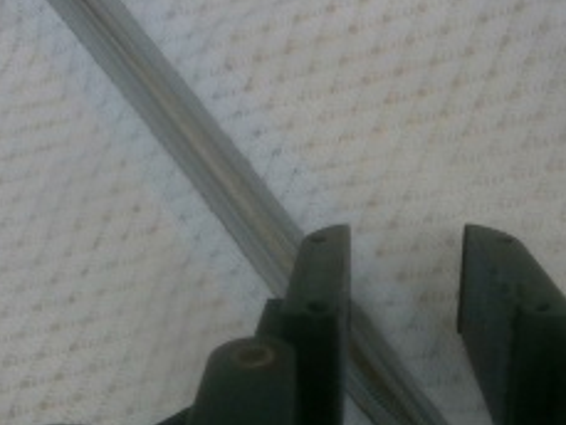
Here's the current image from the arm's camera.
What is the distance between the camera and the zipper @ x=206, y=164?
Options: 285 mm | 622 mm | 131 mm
131 mm
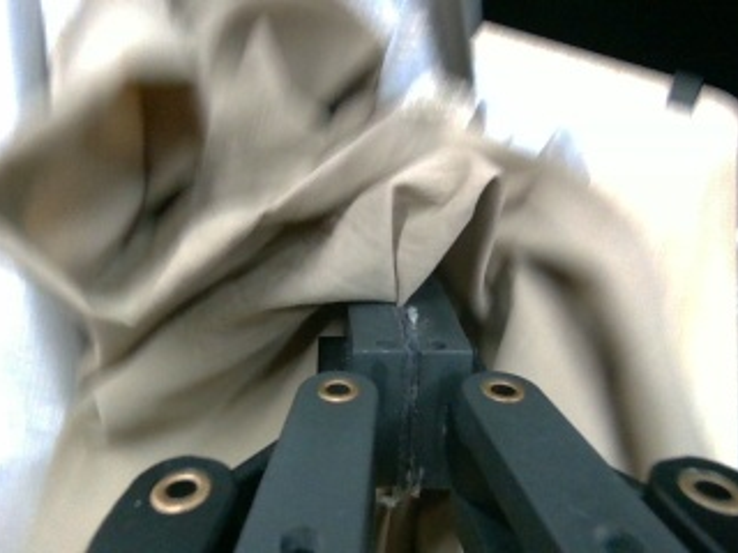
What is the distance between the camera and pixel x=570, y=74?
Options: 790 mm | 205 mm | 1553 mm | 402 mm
402 mm
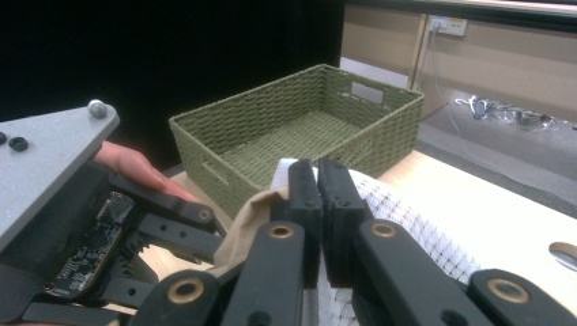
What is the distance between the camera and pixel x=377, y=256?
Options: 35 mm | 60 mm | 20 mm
60 mm
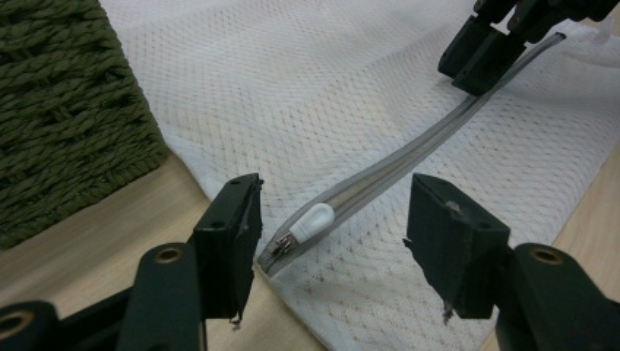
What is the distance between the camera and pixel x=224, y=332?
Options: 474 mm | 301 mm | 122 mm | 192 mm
122 mm
